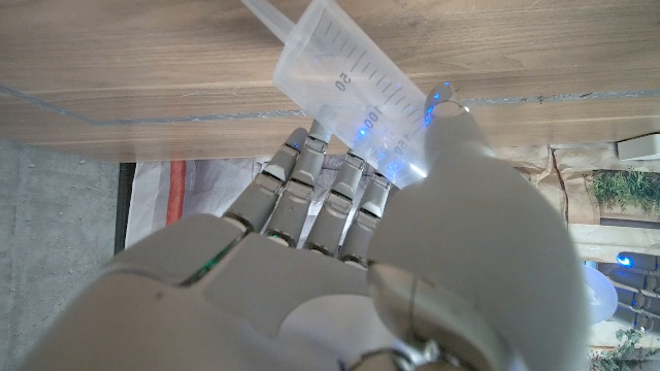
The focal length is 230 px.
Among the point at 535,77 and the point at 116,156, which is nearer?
the point at 535,77

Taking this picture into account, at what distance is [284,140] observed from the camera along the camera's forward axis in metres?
0.464

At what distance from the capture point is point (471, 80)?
27.4 cm

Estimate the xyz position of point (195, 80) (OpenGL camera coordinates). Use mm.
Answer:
(-153, 115, -254)

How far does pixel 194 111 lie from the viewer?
32.7cm

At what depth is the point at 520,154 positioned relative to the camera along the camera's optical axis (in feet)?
1.904

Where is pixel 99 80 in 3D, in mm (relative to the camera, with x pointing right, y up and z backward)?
(-252, 112, -248)

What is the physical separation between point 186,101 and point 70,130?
255 millimetres

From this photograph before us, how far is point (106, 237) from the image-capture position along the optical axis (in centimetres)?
59.3

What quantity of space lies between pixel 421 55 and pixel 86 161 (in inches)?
29.70

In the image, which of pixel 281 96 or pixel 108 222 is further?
pixel 108 222

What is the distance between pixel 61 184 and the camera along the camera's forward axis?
0.503 meters

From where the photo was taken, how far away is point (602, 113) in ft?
1.273

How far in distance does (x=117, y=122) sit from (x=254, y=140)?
20.4cm

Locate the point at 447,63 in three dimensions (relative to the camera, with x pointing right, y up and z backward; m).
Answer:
(0.118, 0.126, -0.240)

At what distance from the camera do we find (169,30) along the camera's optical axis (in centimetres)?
18.4

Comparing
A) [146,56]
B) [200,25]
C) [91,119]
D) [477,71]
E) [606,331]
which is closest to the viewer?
[200,25]

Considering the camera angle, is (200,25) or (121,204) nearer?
(200,25)

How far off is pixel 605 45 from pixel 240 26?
0.337 meters

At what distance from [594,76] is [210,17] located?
16.29 inches

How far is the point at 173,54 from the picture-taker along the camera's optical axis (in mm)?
212

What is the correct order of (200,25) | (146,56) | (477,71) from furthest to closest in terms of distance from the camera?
1. (477,71)
2. (146,56)
3. (200,25)

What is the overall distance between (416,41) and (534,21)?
92 millimetres
